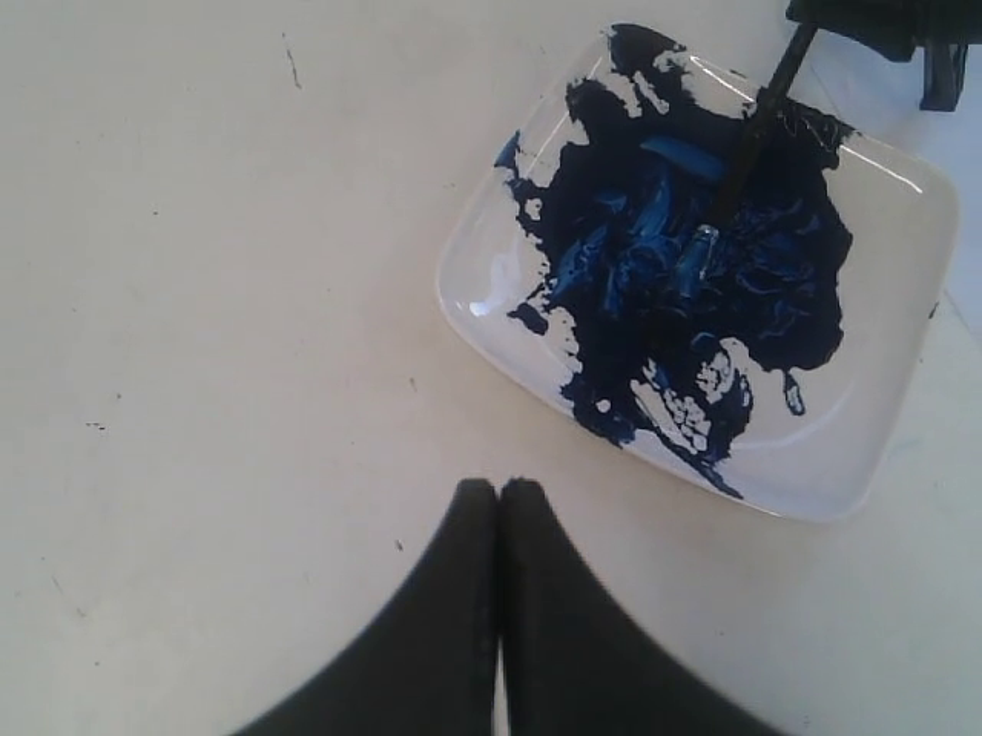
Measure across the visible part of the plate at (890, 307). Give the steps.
True size ≈ 24.4 cm
Edges: (494, 169), (912, 370)
Size in the image = sqrt((912 - 494)^2 + (370 - 169)^2) = 464 px
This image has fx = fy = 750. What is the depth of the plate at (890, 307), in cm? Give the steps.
Depth = focal length * true size / size in the image = 750 * 24.4 / 464 = 39.4 cm
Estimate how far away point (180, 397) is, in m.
0.360
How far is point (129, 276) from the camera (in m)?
0.383
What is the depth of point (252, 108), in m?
0.432
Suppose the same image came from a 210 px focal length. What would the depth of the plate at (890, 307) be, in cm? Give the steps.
Depth = focal length * true size / size in the image = 210 * 24.4 / 464 = 11.0 cm
